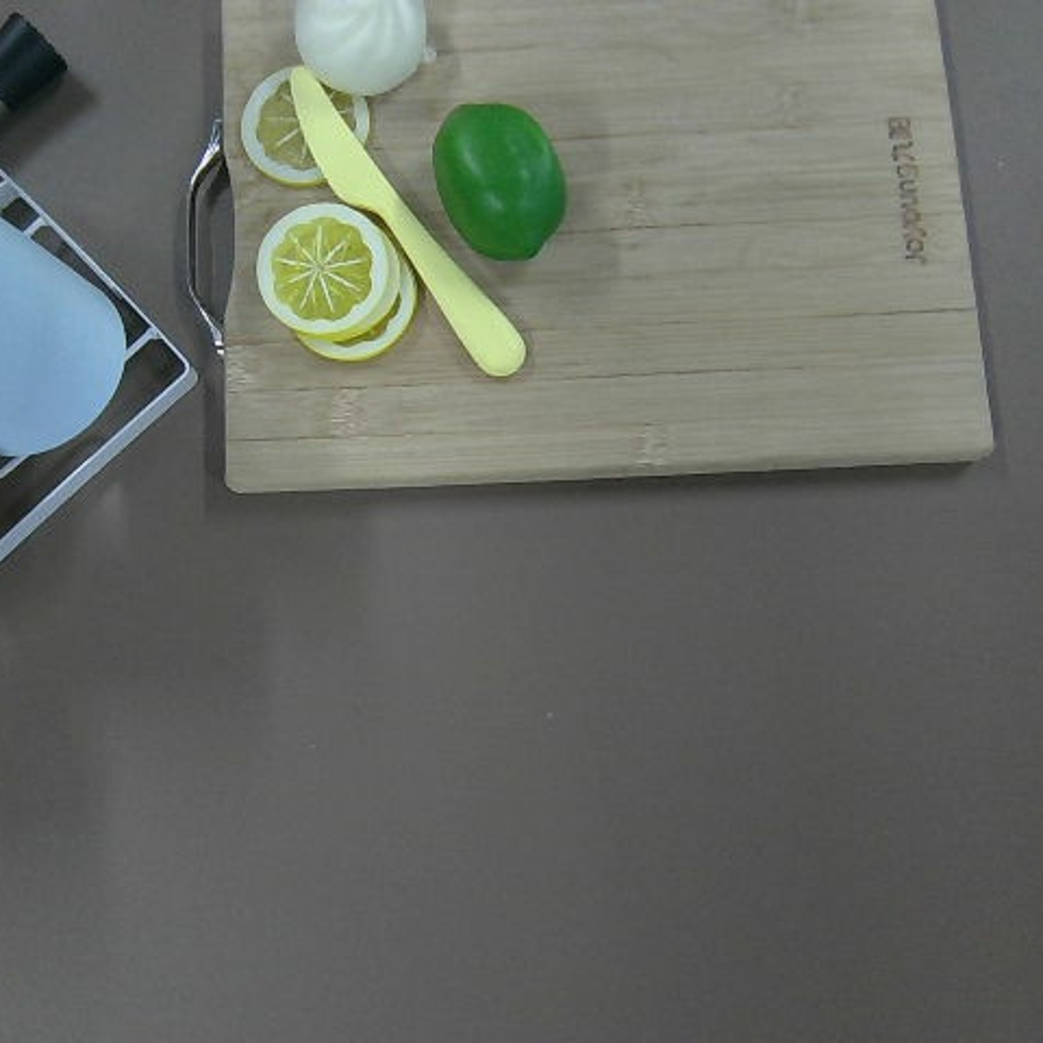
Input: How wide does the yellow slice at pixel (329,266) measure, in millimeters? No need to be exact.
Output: Roughly 63mm.
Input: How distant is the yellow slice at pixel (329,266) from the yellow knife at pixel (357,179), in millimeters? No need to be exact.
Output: Roughly 44mm.
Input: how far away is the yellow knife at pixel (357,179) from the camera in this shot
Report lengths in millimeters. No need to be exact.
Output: 445mm from the camera.
